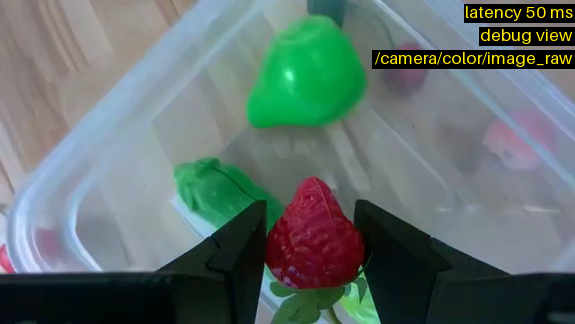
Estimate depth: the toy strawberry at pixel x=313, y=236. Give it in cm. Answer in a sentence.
The range from the camera to the toy strawberry at pixel x=313, y=236 is 8.5 cm.

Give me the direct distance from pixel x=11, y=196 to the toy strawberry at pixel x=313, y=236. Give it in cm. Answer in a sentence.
Measured in 3D, the distance from pixel x=11, y=196 to the toy strawberry at pixel x=313, y=236 is 18.6 cm.

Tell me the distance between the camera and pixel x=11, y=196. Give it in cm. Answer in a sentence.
The distance between the camera and pixel x=11, y=196 comes out to 16.6 cm.

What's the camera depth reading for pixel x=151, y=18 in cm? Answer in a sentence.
Pixel x=151, y=18 lies at roughly 16.9 cm from the camera.

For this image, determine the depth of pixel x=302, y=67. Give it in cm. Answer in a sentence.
In this image, the depth of pixel x=302, y=67 is roughly 11.2 cm.

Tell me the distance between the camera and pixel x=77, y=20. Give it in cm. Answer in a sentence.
Pixel x=77, y=20 lies at roughly 16.9 cm from the camera.

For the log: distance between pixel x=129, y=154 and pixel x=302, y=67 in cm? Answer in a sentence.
The 3D distance between pixel x=129, y=154 and pixel x=302, y=67 comes to 11.5 cm.

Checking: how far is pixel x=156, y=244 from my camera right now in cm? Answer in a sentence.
From where the picture was taken, pixel x=156, y=244 is about 16.5 cm away.

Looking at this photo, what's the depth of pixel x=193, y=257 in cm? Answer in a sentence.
From the viewpoint of this photo, pixel x=193, y=257 is 6.3 cm away.

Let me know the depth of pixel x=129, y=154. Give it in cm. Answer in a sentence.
Looking through the camera, pixel x=129, y=154 is about 16.6 cm away.

